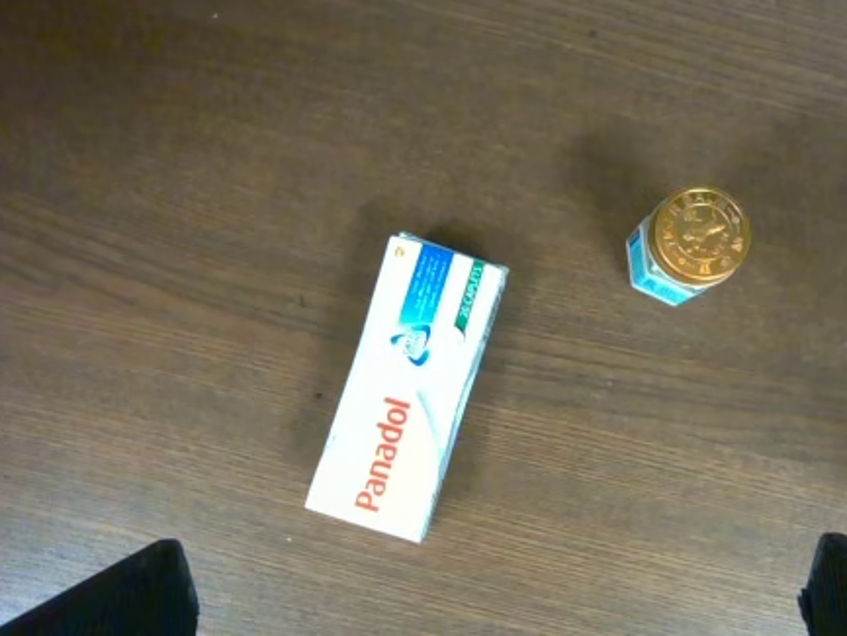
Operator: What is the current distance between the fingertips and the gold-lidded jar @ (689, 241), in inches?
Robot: Around 7.5 inches to the gold-lidded jar @ (689, 241).
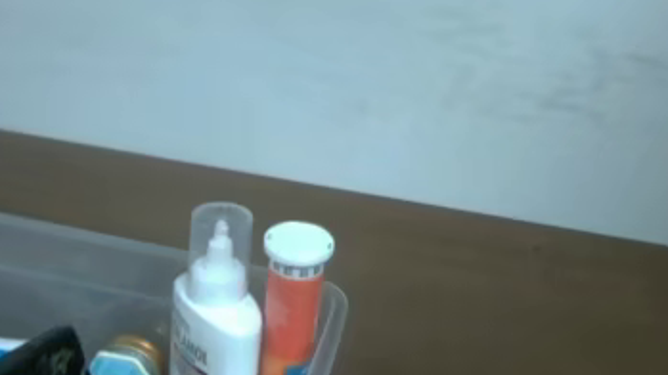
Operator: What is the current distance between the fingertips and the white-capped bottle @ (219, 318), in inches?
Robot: Around 9.1 inches to the white-capped bottle @ (219, 318).
